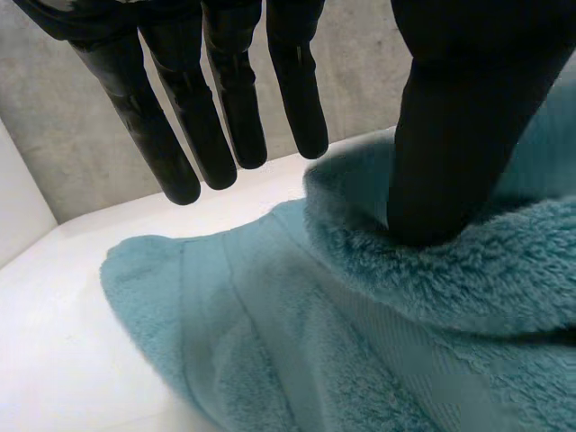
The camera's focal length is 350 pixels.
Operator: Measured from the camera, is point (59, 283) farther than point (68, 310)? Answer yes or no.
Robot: Yes
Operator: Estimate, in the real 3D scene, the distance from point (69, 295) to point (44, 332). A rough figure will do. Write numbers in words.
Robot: Six centimetres
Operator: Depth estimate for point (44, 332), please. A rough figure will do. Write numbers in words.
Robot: Twenty-nine centimetres
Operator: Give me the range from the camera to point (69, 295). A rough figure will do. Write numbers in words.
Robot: Thirty-five centimetres
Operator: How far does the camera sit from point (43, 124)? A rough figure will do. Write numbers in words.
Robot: Sixty-one centimetres
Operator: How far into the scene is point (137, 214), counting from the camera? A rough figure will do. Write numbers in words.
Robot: Fifty-seven centimetres
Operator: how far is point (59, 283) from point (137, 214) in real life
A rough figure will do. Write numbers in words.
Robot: Twenty-one centimetres
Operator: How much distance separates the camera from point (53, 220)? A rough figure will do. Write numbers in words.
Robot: Sixty-four centimetres
